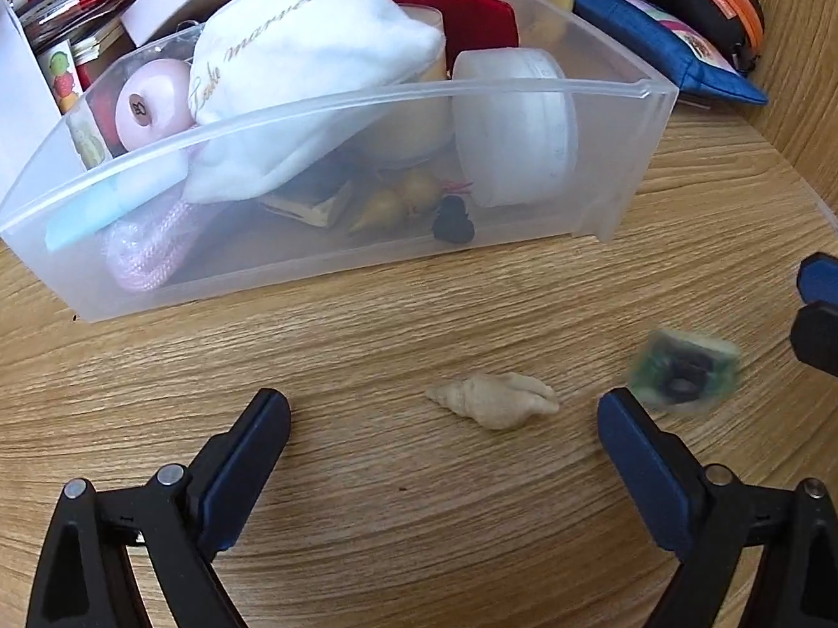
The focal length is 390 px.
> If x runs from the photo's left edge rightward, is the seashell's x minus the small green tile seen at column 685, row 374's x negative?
yes
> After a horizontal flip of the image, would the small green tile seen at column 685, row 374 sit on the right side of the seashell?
no
